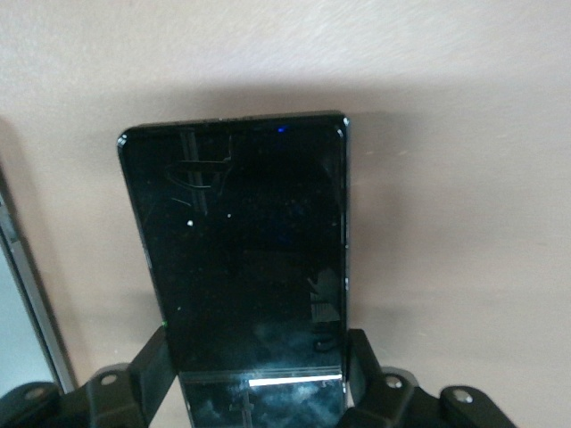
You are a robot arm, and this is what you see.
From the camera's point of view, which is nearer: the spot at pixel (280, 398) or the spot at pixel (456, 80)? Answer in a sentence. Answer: That would be the spot at pixel (456, 80).
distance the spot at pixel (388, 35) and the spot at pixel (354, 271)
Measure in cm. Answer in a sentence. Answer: The distance is about 8.9 centimetres.
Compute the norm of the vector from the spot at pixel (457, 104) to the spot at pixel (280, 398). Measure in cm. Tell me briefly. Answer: roughly 13.0 centimetres
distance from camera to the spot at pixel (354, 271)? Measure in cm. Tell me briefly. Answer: Close to 14.6 centimetres.
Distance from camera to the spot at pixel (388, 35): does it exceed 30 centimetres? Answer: no
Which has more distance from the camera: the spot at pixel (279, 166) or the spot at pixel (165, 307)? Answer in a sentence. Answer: The spot at pixel (165, 307) is the farther one.
